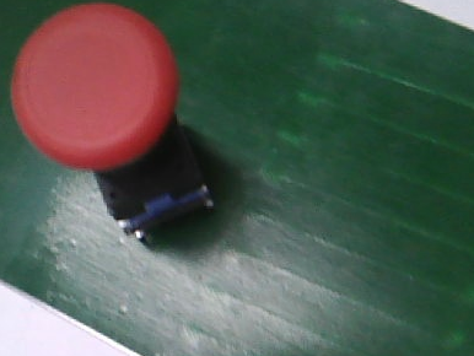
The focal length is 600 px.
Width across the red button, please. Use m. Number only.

0.038

